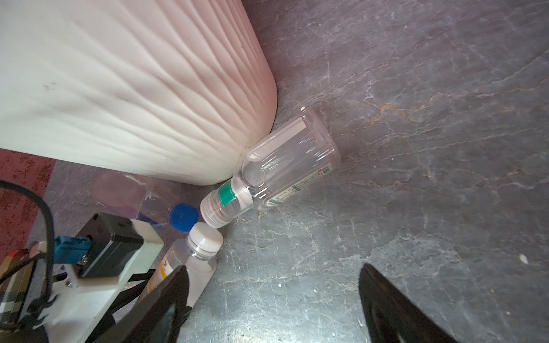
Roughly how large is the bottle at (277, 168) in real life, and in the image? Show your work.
Physical size ≈ 16.1 cm
Edge pixels: (205, 222), (327, 132)
Size in the image = √((327 − 205)² + (222 − 132)²) = 152 px
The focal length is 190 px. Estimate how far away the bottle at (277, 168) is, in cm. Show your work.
Distance from the camera = focal length × physical size ÷ size in the image = 190 × 16.1 ÷ 152 = 20.1 cm
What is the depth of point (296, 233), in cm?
21.9
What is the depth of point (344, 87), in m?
0.242
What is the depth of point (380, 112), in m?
0.217
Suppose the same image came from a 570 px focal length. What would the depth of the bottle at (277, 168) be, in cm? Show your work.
Distance from the camera = focal length × physical size ÷ size in the image = 570 × 16.1 ÷ 152 = 60.4 cm
